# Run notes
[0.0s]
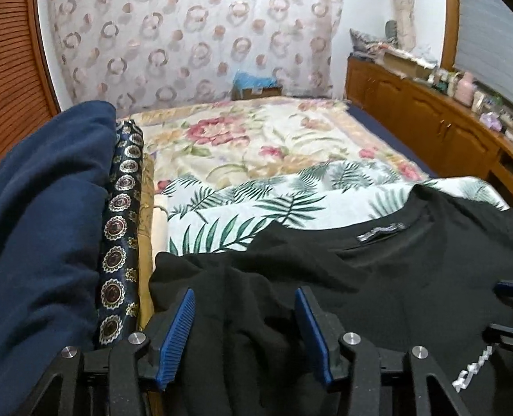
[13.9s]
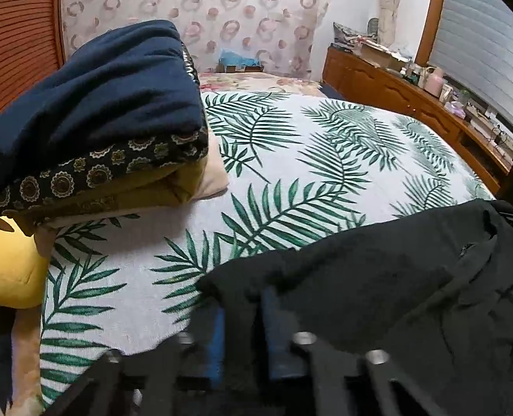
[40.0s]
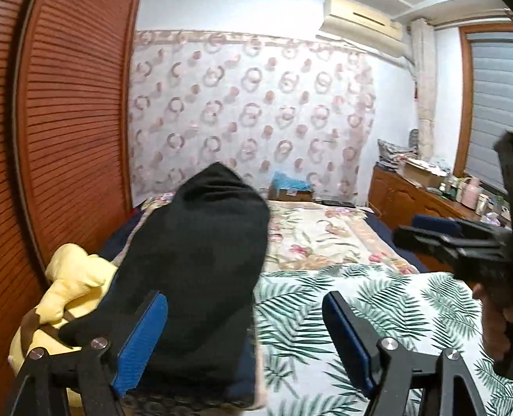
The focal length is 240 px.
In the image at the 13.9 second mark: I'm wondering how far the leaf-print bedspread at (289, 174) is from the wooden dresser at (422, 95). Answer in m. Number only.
1.582
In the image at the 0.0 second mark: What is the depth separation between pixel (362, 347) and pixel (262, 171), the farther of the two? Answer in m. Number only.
0.667
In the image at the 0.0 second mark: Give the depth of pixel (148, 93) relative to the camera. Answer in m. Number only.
1.585
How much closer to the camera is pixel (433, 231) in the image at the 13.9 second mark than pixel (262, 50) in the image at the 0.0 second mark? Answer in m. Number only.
1.417
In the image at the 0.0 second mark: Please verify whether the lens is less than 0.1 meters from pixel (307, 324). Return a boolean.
True
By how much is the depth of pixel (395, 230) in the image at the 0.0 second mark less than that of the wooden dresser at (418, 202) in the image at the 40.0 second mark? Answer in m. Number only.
1.392
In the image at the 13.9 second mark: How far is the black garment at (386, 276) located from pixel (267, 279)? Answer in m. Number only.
0.085
